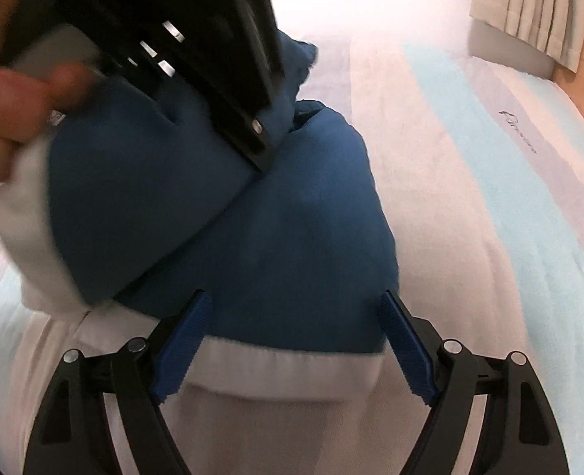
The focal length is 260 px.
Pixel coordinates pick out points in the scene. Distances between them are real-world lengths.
What is the Euclidean distance between the point at column 427, row 370 and the point at column 400, row 308?
Answer:
3.7 cm or so.
What depth does the camera see the point at column 455, row 135 at?
Answer:
I'd estimate 29.9 cm.
How far into the scene is the point at column 362, row 282, counting from the camera?
Answer:
12.7 cm, roughly.
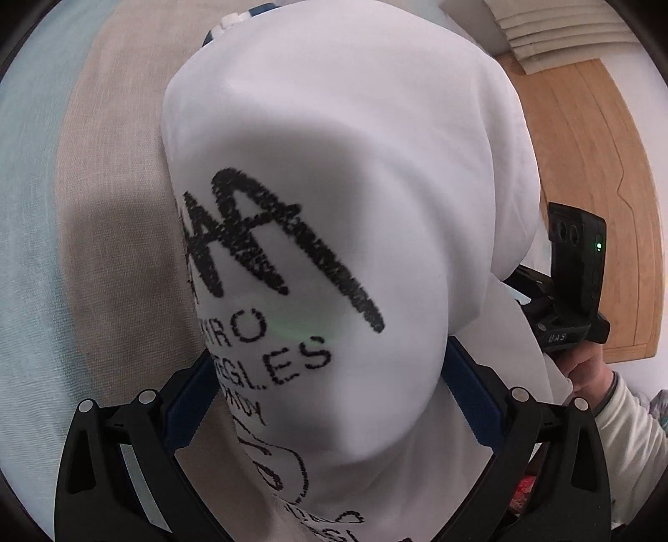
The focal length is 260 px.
What is the Euclidean distance between the point at column 186, row 379 and the point at column 148, row 194?
Answer:
6.3 cm or so.
What depth does the camera see the point at column 143, row 125 at?
Answer:
I'd estimate 6.2 cm.
How far into the scene is the point at column 144, row 130, counting from the camera?
Answer:
6.3 cm, roughly.
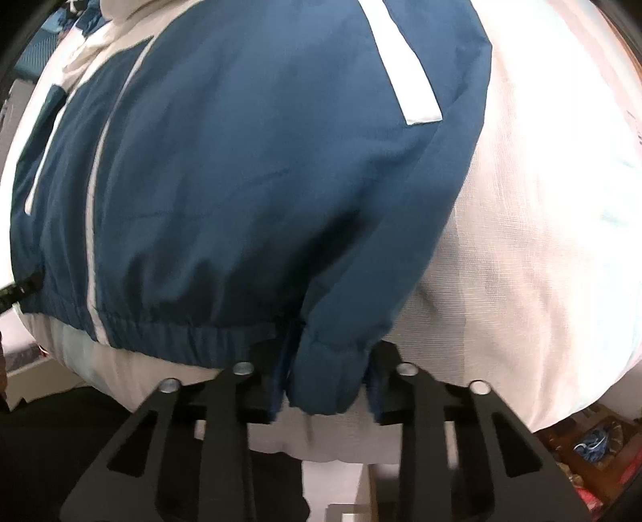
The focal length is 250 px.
What is the Euclidean distance between the point at column 298, row 366 and the point at column 359, row 96?
Answer:
13.4 cm or so.
What depth does the camera see the point at column 413, row 337 at?
Answer:
I'd estimate 12.0 cm.
How far into the scene is the point at column 321, row 327, counting from the camera?
Answer:
8.7 cm, roughly.
